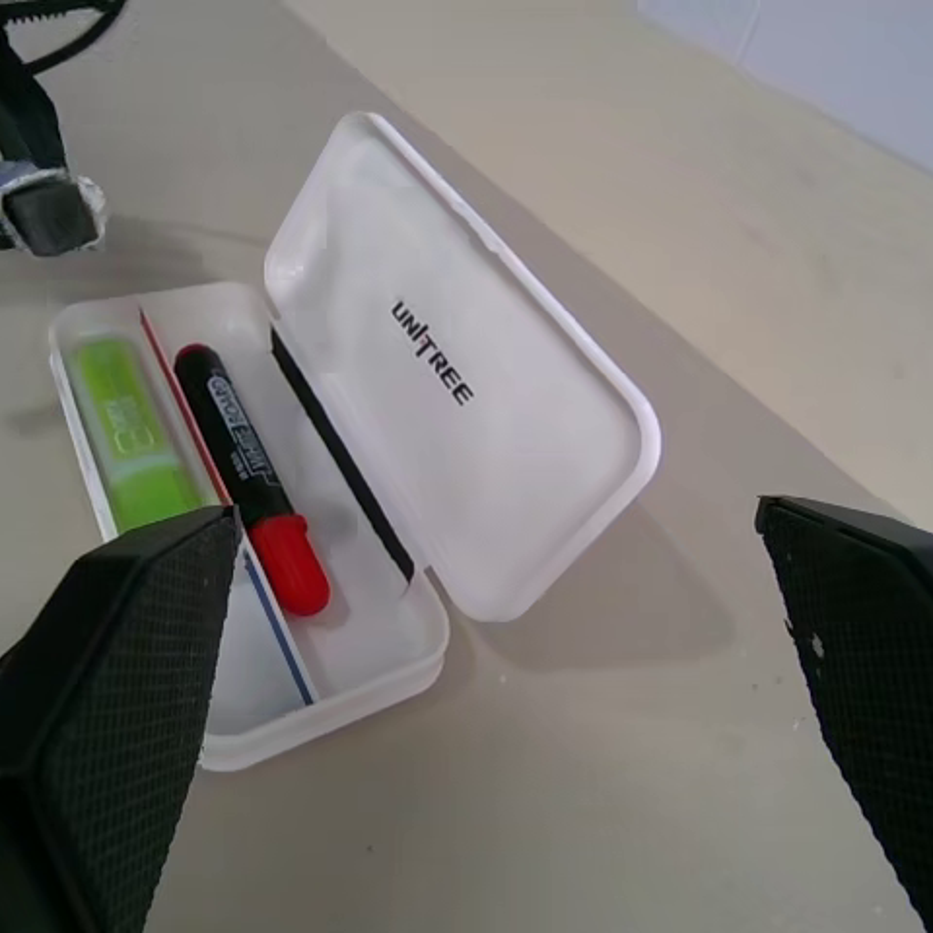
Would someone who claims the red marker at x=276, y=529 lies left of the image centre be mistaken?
no

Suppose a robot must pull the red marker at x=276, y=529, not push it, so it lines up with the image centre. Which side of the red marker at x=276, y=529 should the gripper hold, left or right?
right

